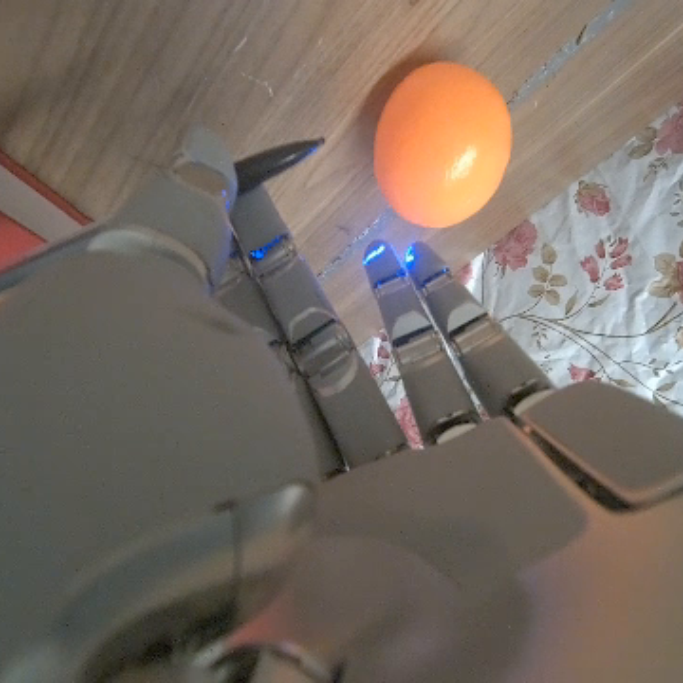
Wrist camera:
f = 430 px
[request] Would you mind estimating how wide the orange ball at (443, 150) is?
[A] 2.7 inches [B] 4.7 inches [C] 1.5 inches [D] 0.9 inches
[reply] [A]
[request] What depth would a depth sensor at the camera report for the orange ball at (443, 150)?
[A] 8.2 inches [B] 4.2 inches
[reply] [A]
